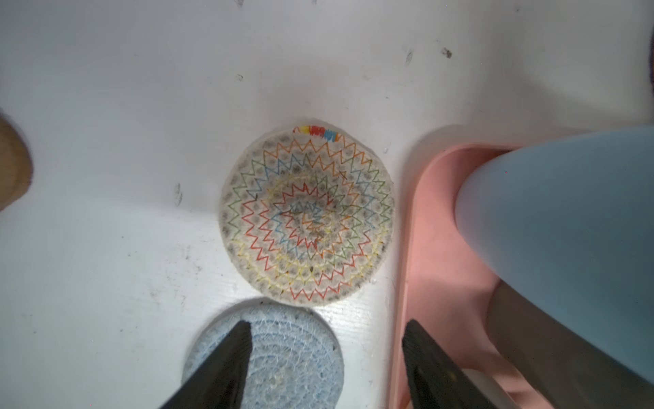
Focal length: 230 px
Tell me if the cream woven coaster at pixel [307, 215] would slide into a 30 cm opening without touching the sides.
Yes.
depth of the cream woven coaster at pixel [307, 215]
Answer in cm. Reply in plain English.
Seen from the camera, the cream woven coaster at pixel [307, 215] lies at a depth of 14.1 cm.
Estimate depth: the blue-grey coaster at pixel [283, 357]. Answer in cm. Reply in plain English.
The camera sees the blue-grey coaster at pixel [283, 357] at a depth of 15.7 cm.
